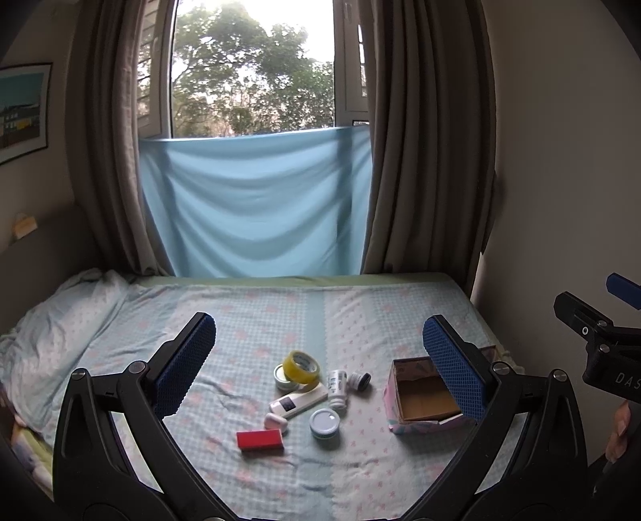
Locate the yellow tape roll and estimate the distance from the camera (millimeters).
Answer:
(301, 366), 612 millimeters

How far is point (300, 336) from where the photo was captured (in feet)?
2.520

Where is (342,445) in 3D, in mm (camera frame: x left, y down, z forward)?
(-48, 467, 436)

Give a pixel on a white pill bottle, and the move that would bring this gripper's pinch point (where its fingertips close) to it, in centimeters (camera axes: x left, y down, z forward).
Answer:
(337, 388), offset (-4.1, 32.7, 42.0)

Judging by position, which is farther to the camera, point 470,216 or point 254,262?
point 254,262

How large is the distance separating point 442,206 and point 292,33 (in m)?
1.084

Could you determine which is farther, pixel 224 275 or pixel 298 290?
pixel 224 275

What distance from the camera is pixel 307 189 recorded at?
45.09 inches

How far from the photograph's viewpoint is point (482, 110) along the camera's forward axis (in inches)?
29.92

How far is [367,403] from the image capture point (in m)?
0.539

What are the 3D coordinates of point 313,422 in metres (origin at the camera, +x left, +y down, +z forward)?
(0.018, 0.404, 0.456)

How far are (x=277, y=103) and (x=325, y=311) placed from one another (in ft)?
3.064

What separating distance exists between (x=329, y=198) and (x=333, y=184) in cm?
7.0

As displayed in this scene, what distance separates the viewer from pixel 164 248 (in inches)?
48.75

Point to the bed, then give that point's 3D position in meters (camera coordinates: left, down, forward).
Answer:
(361, 321), at (-0.137, 0.263, 0.821)

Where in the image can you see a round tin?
[283,379]

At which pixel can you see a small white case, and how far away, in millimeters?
[275, 422], 472 millimeters

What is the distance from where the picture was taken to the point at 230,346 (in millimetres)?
716

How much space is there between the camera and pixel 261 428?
1.549ft

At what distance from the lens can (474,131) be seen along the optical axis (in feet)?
2.628

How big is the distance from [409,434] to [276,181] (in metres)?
1.106

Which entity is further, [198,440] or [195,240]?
[195,240]
